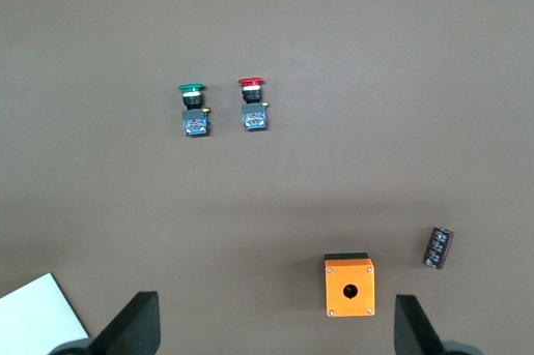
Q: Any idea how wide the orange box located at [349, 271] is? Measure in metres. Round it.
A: 0.07 metres
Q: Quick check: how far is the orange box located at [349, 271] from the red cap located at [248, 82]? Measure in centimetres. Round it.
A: 32 centimetres
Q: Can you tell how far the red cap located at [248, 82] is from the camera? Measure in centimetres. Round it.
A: 61 centimetres
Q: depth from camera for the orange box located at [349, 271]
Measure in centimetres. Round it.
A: 59 centimetres
